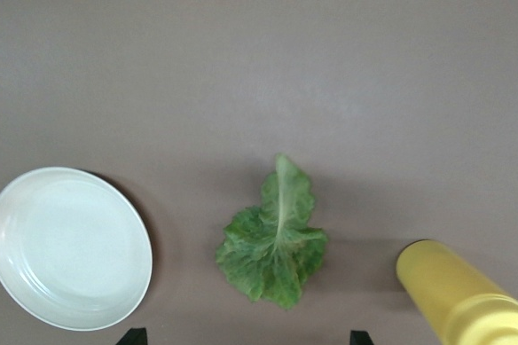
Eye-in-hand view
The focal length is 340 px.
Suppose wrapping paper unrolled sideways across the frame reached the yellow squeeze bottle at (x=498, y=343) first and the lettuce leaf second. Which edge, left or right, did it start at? right
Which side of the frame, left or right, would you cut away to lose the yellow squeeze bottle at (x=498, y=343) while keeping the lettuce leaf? right
